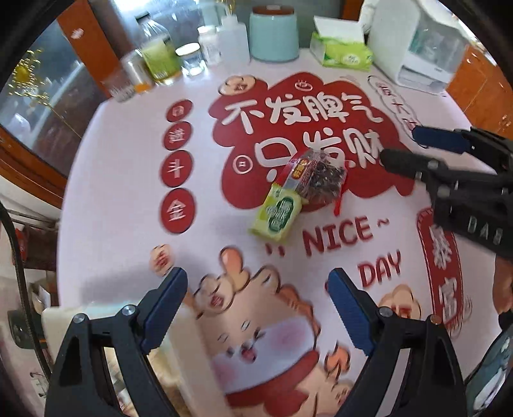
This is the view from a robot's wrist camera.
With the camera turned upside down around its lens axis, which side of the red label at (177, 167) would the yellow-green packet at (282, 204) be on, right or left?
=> Left.
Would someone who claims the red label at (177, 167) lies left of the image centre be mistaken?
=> No.
